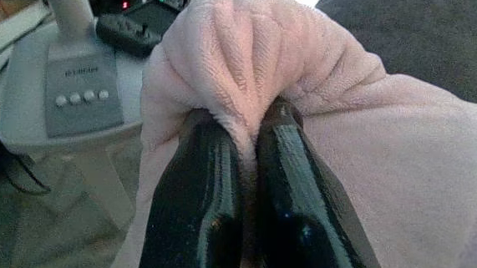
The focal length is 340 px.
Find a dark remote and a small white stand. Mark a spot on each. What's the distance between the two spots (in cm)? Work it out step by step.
Dark remote: pixel (123, 33), depth ≈ 50.6 cm
Small white stand: pixel (68, 92), depth ≈ 47.1 cm
Gap across the image ≈ 11.0 cm
Depth gap = 50.6 − 47.1 = 3.5 cm
Total distance = √(gap across the image² + depth gap²) = √(11.0² + 3.5²) = 11.5 cm
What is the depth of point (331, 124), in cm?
10.9
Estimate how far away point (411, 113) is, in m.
0.11
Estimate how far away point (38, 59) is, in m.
0.52
